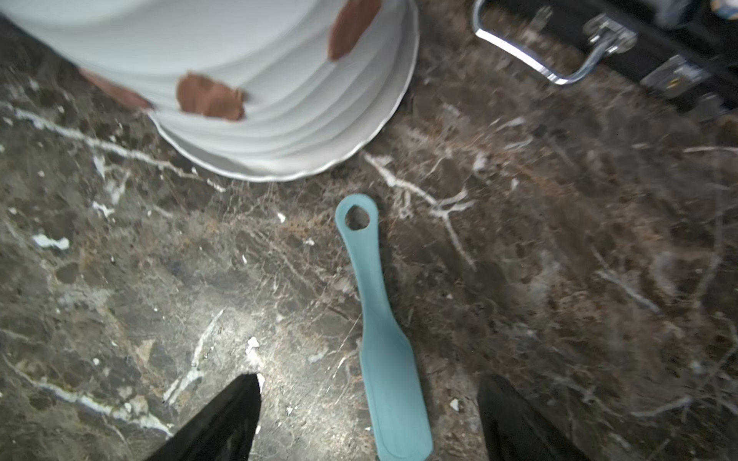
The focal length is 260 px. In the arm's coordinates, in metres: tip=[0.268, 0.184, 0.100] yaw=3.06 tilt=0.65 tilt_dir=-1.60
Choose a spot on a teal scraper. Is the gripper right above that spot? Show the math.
Teal scraper: pixel (370, 286)
Going straight down, the gripper lands at: (371, 341)
Gap right in the picture: about -0.002 m
Gap up in the picture: about 0.034 m
Picture right, in the arm's axes = (cos(yaw), sin(yaw)) = (cos(3.06), sin(3.06)) = (-0.997, 0.082)
Picture up, in the arm's axes = (-sin(yaw), cos(yaw)) = (-0.082, -0.997)
Move = gap right * picture right + gap up * picture up = -0.002 * (-0.997, 0.082) + 0.034 * (-0.082, -0.997) = (-0.001, -0.034) m
Target = tip + move = (0.268, 0.184) + (-0.001, -0.034) = (0.267, 0.150) m
Distance to move = sqrt((-0.001)^2 + (-0.034)^2) = 0.034 m
Lined up (within 0.02 m)? 0.034 >= 0.02, so no
